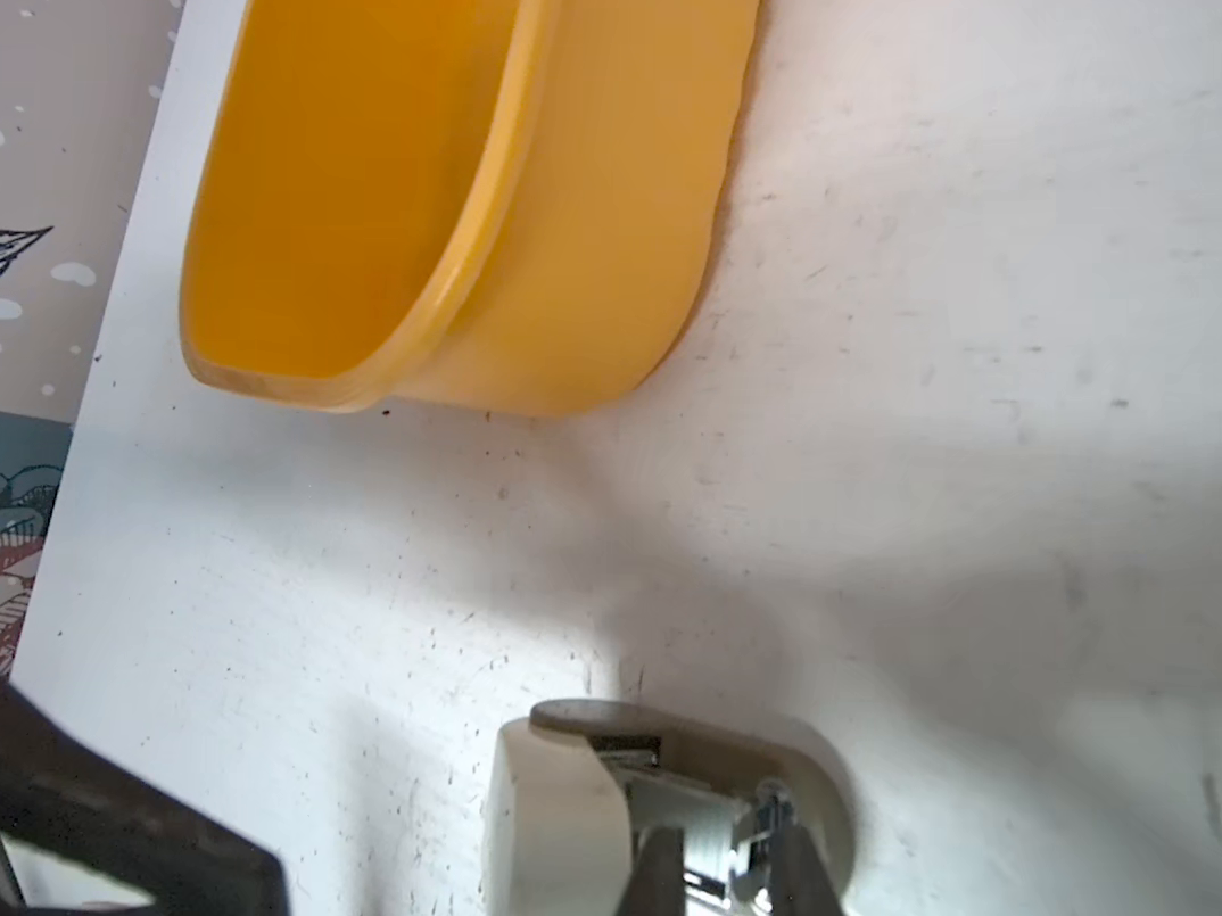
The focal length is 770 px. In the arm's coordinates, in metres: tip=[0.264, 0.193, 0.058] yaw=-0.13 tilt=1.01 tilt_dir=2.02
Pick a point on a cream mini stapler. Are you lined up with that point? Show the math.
Cream mini stapler: pixel (553, 852)
Going straight down, the gripper lands at: (894, 818)
Gap right in the image ≈ -0.026 m
Gap up in the image ≈ -0.001 m
Image right, in the arm's axes = (cos(yaw), sin(yaw)) = (cos(-0.13), sin(-0.13)) = (0.992, -0.130)
Image up, in the arm's axes = (-sin(yaw), cos(yaw)) = (0.130, 0.992)
Move = gap right × image right + gap up × image up = -0.026 × (0.992, -0.130) + (-0.001) × (0.130, 0.992) = (-0.026, 0.002) m
Goal = tip + move = (0.264, 0.193) + (-0.026, 0.002) = (0.238, 0.195) m
Distance to move = √((-0.026)² + 0.002²) = 0.026 m
Lined up (within 0.02 m)? 0.026 ≥ 0.02, so no
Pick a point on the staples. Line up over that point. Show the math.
Staples: pixel (709, 847)
Going straight down, the gripper lands at: (894, 818)
Gap right in the image ≈ -0.022 m
Gap up in the image ≈ -0.004 m
Image right, in the arm's axes = (cos(yaw), sin(yaw)) = (cos(-0.13), sin(-0.13)) = (0.992, -0.130)
Image up, in the arm's axes = (-sin(yaw), cos(yaw)) = (0.130, 0.992)
Move = gap right × image right + gap up × image up = -0.022 × (0.992, -0.130) + (-0.004) × (0.130, 0.992) = (-0.022, -0.001) m
Goal = tip + move = (0.264, 0.193) + (-0.022, -0.001) = (0.242, 0.192) m
Distance to move = √((-0.022)² + (-0.001)²) = 0.022 m
Lined up already (within 0.02 m)? 0.022 ≥ 0.02, so no
